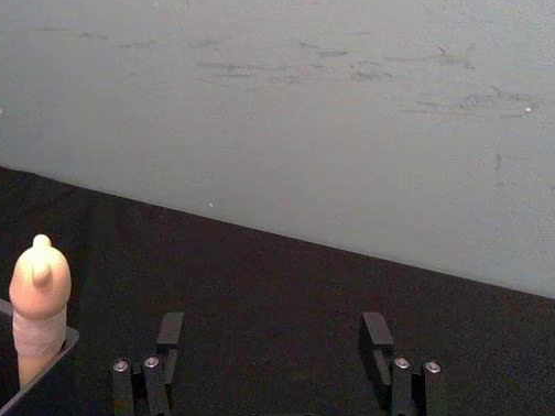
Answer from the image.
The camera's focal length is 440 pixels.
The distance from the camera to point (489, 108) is 328 mm.
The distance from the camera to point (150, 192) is 479 mm.
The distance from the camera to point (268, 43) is 360 mm.
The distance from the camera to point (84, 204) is 464 mm.
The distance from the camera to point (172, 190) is 469 mm.
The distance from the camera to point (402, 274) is 390 mm.
